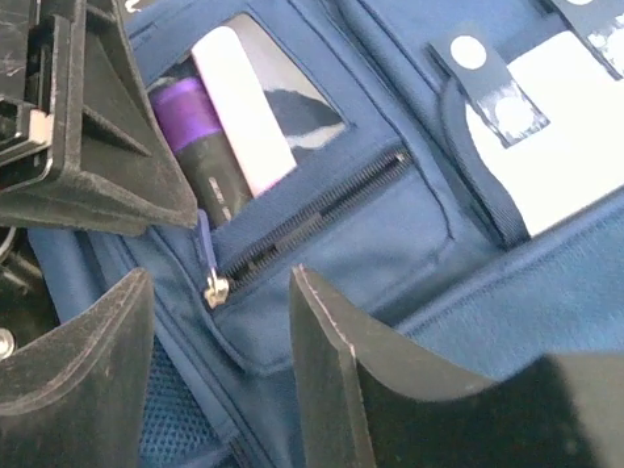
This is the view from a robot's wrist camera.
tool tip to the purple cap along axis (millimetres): 125
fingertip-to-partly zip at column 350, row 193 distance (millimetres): 107
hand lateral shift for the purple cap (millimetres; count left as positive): 10
